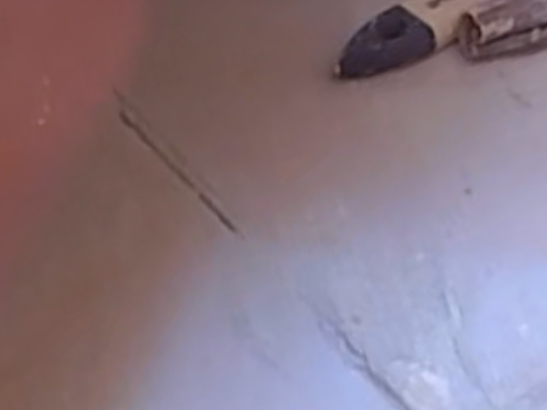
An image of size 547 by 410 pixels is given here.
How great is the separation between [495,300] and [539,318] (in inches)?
0.58

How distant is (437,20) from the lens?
417mm

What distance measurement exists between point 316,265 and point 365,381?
0.152 feet

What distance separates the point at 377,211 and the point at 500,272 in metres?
0.048

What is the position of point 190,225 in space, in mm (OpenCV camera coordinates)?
(-28, 7, 365)

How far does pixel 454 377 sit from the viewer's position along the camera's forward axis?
315 millimetres

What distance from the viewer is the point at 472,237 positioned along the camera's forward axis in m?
0.353

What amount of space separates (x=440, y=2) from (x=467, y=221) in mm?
101

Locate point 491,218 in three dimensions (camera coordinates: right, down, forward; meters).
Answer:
(0.073, 0.005, 0.359)

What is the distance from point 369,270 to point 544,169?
3.02 inches

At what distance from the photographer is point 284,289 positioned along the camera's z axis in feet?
1.118

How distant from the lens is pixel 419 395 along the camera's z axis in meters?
0.313

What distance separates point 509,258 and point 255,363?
0.295ft

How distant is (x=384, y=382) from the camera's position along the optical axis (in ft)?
1.041

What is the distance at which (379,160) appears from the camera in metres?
0.383

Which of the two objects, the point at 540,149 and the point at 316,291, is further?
the point at 540,149

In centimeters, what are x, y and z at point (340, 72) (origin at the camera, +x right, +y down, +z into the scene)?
(2.5, -4.9, 40.6)

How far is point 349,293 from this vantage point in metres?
0.337

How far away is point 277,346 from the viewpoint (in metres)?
0.328
